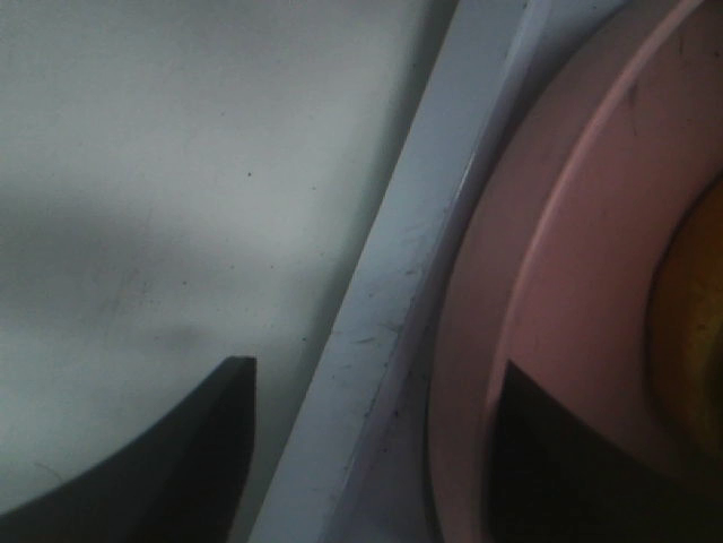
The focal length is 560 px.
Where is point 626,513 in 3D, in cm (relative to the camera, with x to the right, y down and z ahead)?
(3.0, 3.0, 6.5)

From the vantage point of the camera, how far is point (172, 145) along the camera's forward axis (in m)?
0.147

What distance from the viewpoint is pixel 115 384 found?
0.156m

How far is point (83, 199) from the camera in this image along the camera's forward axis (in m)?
0.140

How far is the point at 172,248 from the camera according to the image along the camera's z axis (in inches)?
6.10

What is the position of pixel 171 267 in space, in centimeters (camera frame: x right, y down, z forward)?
(-5.2, 0.4, 15.6)

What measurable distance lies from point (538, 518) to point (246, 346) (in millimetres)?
109

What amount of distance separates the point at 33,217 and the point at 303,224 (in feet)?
0.231

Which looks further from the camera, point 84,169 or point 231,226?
point 231,226

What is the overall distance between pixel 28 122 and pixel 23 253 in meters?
0.031

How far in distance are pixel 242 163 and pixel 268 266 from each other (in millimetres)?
32

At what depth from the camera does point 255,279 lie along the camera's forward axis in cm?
17.0

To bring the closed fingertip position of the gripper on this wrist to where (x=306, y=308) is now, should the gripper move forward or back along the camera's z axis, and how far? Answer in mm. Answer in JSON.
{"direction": "forward", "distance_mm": 59}

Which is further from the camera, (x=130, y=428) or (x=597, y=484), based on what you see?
(x=130, y=428)

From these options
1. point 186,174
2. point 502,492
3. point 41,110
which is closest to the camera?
point 502,492

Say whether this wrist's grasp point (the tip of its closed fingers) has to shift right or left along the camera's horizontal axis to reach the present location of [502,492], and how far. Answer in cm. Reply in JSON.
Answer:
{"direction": "right", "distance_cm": 2.5}

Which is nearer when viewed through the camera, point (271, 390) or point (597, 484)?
point (597, 484)

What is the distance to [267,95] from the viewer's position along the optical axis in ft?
0.507

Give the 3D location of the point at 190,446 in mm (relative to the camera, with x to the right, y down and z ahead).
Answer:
(-25, 28, 81)

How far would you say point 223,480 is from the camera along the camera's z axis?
3.78 inches

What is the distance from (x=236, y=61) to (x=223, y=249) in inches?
2.03

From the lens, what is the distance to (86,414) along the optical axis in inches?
6.06

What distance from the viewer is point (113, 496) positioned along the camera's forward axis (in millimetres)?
69

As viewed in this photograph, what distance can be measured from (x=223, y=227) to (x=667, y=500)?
125 millimetres

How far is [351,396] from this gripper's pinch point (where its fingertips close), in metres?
0.026

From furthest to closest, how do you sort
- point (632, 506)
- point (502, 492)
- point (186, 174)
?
point (186, 174) > point (502, 492) > point (632, 506)

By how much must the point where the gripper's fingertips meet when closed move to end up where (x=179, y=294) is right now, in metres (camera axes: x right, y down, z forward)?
(-0.051, -0.019, 0.039)
